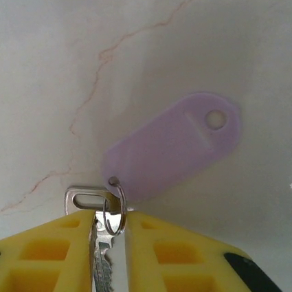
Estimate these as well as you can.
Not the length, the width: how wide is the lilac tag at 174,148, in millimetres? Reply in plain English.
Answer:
From the image, the width of the lilac tag at 174,148 is estimated at 23 millimetres.
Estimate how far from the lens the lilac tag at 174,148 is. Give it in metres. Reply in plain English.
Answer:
The depth of the lilac tag at 174,148 is 0.088 metres.
